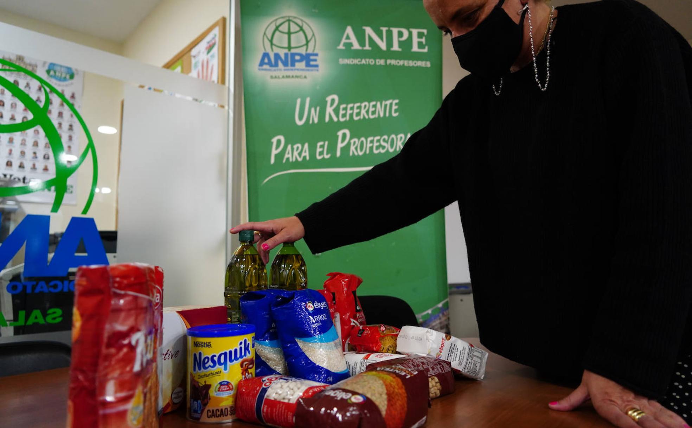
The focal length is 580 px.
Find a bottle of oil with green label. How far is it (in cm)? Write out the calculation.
Position in the image: (243, 275)
Edge pixels: (232, 322), (253, 231)
Apparent size = √((253 − 232)² + (322 − 231)²) = 93 px
Real size ≈ 19.9 cm
Depth = focal length × real size / apparent size = 580 × 19.9 / 93 = 124.1 cm
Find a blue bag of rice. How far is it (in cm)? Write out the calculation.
Position in the image: (308, 337)
Edge pixels: (288, 291), (330, 383)
Apparent size = √((330 − 288)² + (383 − 291)²) = 101 px
Real size ≈ 17.0 cm
Depth = focal length × real size / apparent size = 580 × 17.0 / 101 = 97.6 cm
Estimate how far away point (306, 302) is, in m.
0.996
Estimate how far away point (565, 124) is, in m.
1.142
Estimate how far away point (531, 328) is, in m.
1.168
